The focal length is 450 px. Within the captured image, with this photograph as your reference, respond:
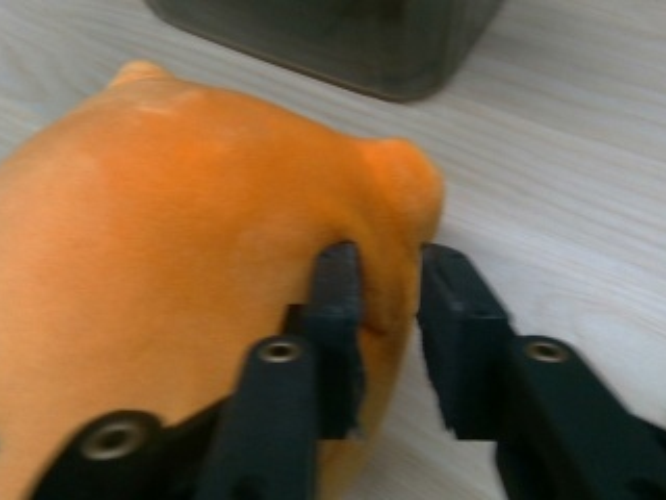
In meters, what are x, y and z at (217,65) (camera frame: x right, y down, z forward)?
(-0.063, -0.101, 0.249)

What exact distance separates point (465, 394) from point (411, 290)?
0.053 meters

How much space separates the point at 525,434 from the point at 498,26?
0.230 m

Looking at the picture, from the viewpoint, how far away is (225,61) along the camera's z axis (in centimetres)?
25.0

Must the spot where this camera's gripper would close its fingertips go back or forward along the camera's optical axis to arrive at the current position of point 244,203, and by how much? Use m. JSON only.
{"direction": "back", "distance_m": 0.022}

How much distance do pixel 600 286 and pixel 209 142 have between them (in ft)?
0.485

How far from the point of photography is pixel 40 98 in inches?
10.18

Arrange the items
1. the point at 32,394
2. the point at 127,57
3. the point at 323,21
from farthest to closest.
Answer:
the point at 127,57
the point at 323,21
the point at 32,394

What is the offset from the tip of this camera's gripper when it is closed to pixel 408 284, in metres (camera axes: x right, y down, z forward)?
(0.008, 0.003, 0.013)

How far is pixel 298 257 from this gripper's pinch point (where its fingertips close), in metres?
0.027

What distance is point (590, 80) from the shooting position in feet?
0.681

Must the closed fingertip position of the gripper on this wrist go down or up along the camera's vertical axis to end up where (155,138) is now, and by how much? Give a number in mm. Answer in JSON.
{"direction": "up", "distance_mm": 28}

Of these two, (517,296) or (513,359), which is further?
(517,296)

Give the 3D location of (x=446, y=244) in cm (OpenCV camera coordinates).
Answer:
(4.6, -0.2, 18.1)

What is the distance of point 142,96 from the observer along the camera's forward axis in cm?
9.7

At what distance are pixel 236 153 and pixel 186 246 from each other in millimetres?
23

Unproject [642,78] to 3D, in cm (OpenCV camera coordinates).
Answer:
(14.4, -8.0, 20.4)

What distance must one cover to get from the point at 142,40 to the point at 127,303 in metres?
0.242

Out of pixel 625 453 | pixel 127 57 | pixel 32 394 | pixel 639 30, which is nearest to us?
pixel 625 453

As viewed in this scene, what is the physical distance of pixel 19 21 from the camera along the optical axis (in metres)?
0.296

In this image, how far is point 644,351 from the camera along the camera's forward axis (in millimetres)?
152

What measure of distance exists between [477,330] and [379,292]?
37 mm

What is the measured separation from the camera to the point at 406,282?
124 mm

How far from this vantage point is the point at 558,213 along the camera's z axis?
0.180 metres

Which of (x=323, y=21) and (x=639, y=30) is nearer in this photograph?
(x=323, y=21)

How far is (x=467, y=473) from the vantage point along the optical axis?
0.144 metres
